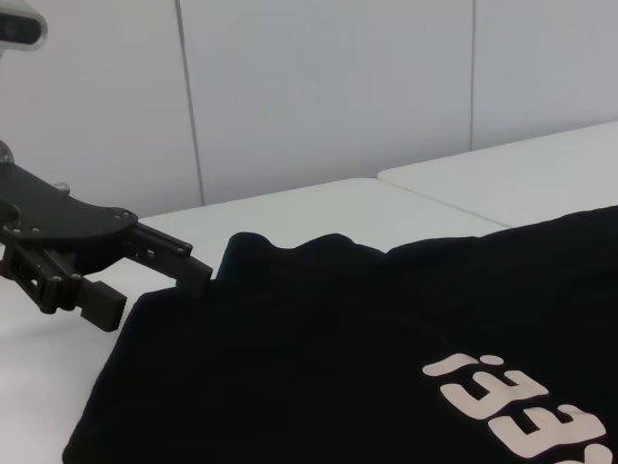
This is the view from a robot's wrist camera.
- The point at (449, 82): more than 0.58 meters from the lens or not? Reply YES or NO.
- YES
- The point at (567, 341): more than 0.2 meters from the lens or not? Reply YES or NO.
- YES
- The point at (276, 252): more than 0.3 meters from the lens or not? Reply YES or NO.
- YES
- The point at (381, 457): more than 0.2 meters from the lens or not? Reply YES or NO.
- YES
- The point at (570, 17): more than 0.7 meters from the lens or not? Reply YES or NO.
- YES
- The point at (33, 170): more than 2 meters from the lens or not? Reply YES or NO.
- NO
